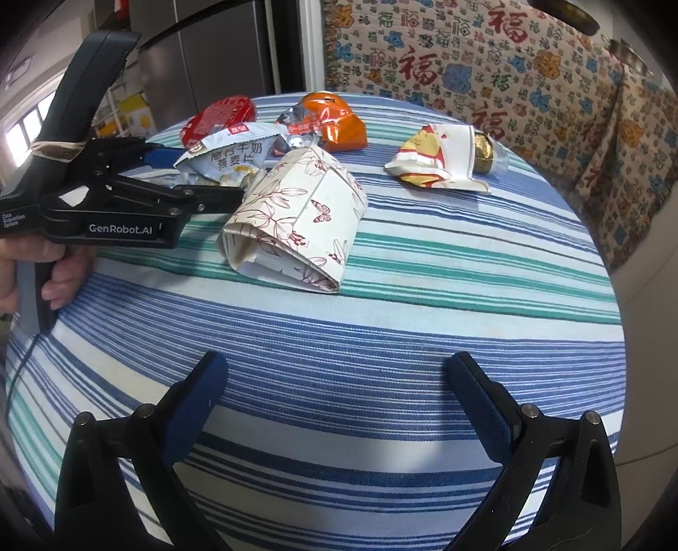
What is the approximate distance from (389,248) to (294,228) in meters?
0.06

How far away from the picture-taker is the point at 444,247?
0.15 meters

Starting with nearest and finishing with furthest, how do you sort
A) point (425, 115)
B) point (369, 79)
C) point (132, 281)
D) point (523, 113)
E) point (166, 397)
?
point (166, 397)
point (132, 281)
point (425, 115)
point (523, 113)
point (369, 79)

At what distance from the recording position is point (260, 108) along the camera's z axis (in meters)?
0.33

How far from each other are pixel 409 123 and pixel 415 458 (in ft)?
1.12

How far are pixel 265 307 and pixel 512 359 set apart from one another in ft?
0.43

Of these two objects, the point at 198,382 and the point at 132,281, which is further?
the point at 132,281

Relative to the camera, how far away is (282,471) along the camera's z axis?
84 millimetres

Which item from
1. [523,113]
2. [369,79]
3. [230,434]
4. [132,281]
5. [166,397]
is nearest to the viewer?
[166,397]

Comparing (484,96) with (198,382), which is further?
(484,96)

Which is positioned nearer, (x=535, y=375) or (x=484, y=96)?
(x=535, y=375)

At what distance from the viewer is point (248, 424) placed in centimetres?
9.6

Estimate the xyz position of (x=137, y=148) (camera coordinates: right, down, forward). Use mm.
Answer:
(-150, -99, 134)

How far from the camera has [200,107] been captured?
87.5cm

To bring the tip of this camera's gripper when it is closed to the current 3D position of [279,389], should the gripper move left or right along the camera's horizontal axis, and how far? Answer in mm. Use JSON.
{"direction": "left", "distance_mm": 26}

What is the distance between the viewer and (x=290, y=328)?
0.12 m

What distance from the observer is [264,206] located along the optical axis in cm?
11.3

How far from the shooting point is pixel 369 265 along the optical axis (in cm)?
14.5

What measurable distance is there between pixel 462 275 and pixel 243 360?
0.419 feet

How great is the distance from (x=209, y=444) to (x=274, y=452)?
3.1cm

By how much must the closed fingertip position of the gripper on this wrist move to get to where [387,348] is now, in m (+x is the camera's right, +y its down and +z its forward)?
(0.022, -0.005, -0.013)

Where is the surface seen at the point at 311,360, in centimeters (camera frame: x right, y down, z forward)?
(-1.1, 3.6, 11.4)

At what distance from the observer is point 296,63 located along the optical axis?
0.61 meters

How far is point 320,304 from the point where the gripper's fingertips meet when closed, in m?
0.03

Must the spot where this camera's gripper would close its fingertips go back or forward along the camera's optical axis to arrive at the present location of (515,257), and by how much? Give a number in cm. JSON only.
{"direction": "forward", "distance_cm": 1.9}

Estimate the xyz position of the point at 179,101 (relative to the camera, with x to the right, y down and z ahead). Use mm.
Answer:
(-756, -859, 862)

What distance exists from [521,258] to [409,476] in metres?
0.15
